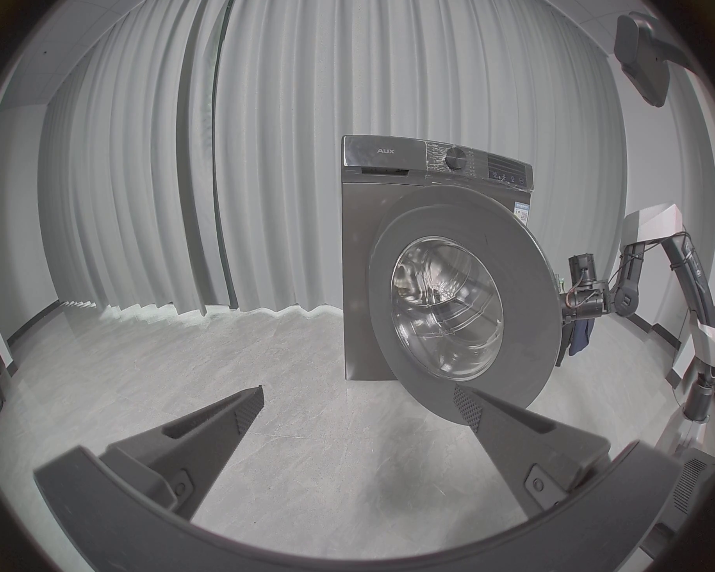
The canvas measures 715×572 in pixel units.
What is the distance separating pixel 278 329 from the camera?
1085 millimetres

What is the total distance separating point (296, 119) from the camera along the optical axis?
0.782 m

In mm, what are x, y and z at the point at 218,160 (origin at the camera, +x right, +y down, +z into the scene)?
(-700, -638, 799)

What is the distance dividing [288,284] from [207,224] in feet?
1.886

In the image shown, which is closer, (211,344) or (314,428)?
(314,428)

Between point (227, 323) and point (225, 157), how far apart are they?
37.16 inches

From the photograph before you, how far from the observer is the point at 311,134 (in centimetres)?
85.3

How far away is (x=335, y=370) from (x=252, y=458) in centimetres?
46.5

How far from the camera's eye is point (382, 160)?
1.478 ft

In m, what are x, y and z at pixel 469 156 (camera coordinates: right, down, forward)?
(0.303, -0.348, 0.450)

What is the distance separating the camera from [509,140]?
85.4 cm

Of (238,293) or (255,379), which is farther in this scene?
(238,293)

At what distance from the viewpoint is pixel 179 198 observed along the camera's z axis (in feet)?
2.566

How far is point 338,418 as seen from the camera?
2.018 feet

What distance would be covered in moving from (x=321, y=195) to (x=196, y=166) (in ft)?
2.290

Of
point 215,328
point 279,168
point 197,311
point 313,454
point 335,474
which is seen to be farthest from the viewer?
point 197,311

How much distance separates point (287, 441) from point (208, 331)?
2.811ft

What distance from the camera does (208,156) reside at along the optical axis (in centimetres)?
78.6

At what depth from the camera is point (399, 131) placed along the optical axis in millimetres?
878

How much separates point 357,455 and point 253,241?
1.077m

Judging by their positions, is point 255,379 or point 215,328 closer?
point 255,379

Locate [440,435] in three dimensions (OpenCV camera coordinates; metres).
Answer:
(0.271, 0.485, 0.542)

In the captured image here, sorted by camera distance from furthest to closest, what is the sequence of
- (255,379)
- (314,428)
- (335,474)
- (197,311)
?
(197,311) → (255,379) → (314,428) → (335,474)
